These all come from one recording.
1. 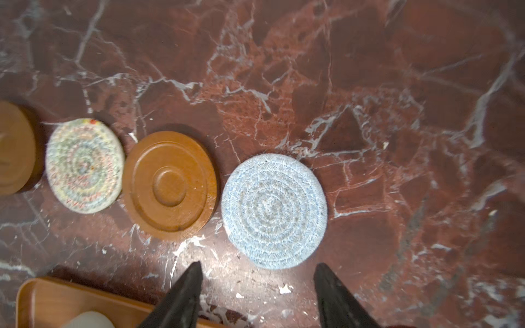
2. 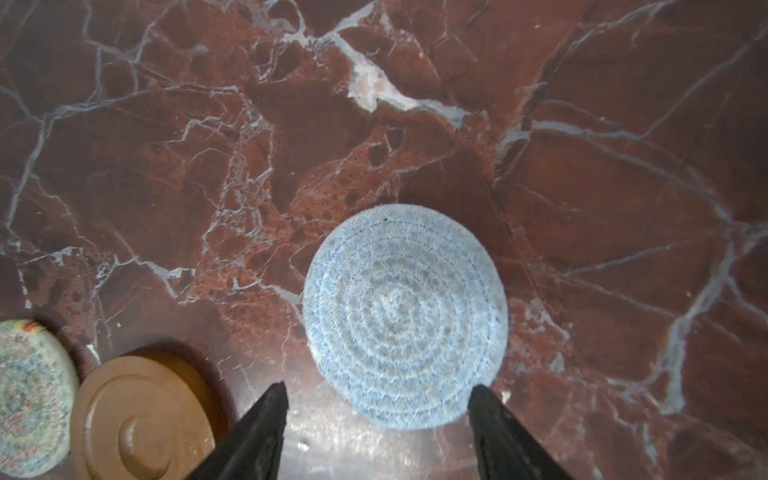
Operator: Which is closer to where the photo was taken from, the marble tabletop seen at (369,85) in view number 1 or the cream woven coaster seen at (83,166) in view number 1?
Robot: The marble tabletop.
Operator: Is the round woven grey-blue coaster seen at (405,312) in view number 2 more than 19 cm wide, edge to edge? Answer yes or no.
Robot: No.
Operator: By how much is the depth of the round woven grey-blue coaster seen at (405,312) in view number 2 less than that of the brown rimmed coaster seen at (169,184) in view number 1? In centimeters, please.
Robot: 6.3 cm.
